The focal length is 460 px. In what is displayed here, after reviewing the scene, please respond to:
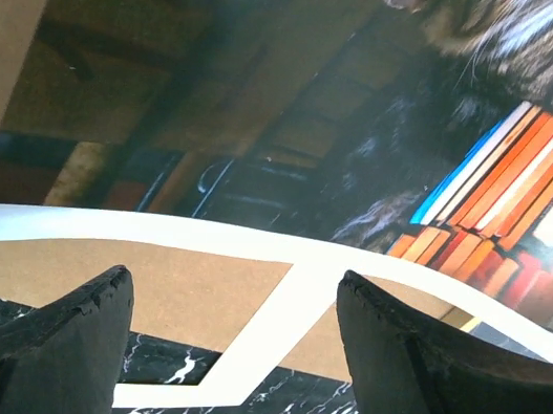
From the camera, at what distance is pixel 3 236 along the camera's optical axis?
170mm

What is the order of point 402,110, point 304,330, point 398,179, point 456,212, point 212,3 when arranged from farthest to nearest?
point 304,330, point 456,212, point 398,179, point 402,110, point 212,3

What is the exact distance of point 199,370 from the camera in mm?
287

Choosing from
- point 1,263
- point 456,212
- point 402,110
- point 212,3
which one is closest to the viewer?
point 212,3

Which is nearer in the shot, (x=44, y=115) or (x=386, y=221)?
(x=44, y=115)

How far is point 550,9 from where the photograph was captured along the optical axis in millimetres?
202

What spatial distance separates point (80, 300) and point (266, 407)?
11.45 inches

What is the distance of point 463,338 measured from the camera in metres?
0.094

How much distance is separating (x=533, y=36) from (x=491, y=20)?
1.13 inches

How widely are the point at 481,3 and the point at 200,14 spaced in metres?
0.113

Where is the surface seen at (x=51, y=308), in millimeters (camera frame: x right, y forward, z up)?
(-51, 99, -23)

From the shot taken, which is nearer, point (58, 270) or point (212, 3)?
point (212, 3)

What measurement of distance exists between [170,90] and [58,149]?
0.149ft

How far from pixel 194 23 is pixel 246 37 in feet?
0.062

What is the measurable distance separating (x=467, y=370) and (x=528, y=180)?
9.67 inches

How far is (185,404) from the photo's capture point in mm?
308

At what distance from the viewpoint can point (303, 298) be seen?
10.78 inches

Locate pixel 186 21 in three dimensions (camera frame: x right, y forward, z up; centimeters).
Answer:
(-2.9, 14.6, 6.0)

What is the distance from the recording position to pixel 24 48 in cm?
13.3

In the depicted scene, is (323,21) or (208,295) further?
(208,295)

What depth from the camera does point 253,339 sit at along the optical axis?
0.283m

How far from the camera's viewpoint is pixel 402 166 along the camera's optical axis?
23.0cm

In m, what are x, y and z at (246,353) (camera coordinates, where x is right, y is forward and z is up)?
(-0.020, 0.292, -0.096)
